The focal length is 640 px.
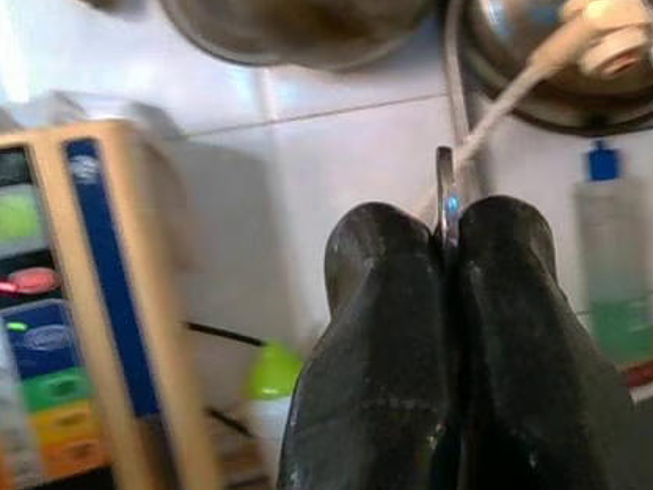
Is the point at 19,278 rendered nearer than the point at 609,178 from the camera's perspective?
Yes

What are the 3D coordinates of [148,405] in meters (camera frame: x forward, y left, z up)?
(0.382, 0.102, -0.093)

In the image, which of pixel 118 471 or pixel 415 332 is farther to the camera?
pixel 118 471

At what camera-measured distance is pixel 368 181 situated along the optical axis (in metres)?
0.56

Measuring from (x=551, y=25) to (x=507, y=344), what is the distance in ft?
1.66

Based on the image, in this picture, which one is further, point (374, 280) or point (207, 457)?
point (207, 457)

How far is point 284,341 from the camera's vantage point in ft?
1.86

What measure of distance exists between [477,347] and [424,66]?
525 mm

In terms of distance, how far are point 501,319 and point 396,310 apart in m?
0.01

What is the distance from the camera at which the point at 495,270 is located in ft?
0.26

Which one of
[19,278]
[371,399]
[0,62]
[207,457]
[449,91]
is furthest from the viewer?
[449,91]

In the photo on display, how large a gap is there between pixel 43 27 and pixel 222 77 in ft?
0.45

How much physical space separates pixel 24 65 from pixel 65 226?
0.675 feet

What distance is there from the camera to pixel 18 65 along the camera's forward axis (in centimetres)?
49.6

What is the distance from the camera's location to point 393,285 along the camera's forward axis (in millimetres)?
76

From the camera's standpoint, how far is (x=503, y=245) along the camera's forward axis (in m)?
0.09

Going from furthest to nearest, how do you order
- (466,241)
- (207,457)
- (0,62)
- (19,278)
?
(0,62) → (207,457) → (19,278) → (466,241)

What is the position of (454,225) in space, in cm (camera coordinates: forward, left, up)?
(10.0, -2.1, 0.3)

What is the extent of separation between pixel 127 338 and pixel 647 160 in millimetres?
529

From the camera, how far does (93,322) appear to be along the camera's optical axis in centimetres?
36.9

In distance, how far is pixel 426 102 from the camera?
56.4 centimetres

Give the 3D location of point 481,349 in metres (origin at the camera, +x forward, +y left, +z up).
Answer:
(0.068, -0.017, -0.011)

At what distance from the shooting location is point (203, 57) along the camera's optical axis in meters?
0.52
